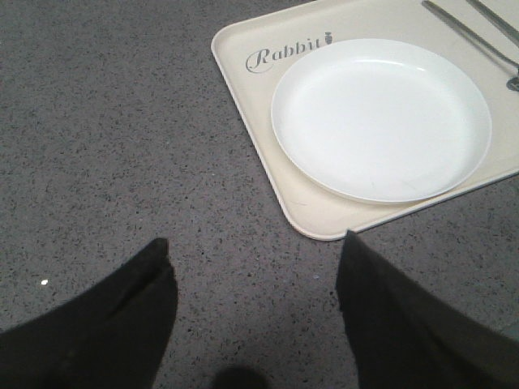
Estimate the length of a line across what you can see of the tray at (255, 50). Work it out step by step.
Physical size ≈ 25.2 cm
Opposite edges: (254, 143), (490, 56)
Size in pixels = √((490 - 254)² + (143 - 56)²) = 252 px
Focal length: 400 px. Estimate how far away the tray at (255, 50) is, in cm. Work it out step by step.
Distance from the camera = focal length × physical size / size in pixels = 400 × 25.2 / 252 = 40.0 cm
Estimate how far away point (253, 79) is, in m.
0.40
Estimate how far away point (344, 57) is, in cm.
39.6
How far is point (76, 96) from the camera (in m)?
0.40
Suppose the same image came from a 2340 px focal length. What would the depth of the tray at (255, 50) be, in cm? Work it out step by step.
Distance from the camera = focal length × physical size / size in pixels = 2340 × 25.2 / 252 = 234.0 cm
